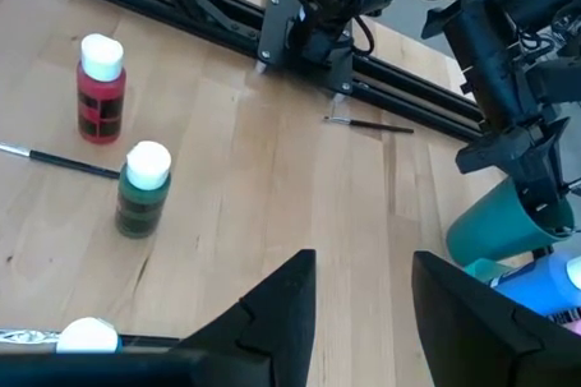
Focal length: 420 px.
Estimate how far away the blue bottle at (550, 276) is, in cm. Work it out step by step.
True size ≈ 4.6 cm
Edge pixels: (545, 256), (560, 310)
Size in pixels = √((560 - 545)² + (310 - 256)²) = 56 px
Distance from the camera = focal length × true size / size in pixels = 420 × 4.6 / 56 = 34.5 cm
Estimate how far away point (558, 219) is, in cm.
43.1
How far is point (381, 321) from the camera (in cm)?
41.1
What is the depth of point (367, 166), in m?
0.505
